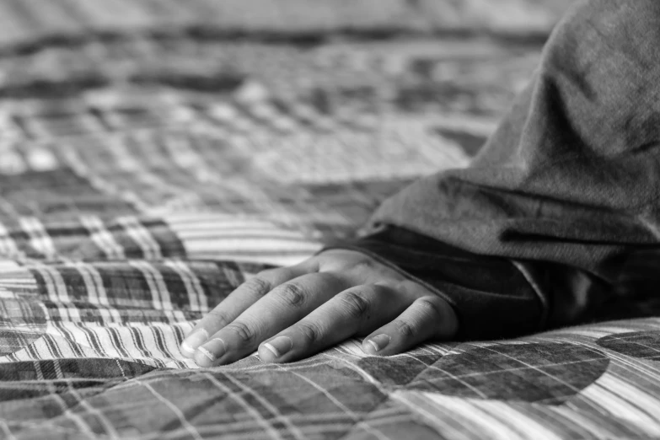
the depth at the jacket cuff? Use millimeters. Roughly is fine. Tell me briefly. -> Looks like 554 mm.
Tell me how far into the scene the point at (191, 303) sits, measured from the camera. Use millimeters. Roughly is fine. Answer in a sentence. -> I'd estimate 581 mm.
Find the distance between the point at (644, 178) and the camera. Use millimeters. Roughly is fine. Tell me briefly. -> 550 mm from the camera.
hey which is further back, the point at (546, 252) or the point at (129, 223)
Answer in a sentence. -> The point at (129, 223) is further.
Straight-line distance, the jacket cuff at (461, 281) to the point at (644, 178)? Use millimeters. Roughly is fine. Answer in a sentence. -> It's about 96 mm.
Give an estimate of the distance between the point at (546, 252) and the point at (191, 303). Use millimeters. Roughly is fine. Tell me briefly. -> Around 171 mm.
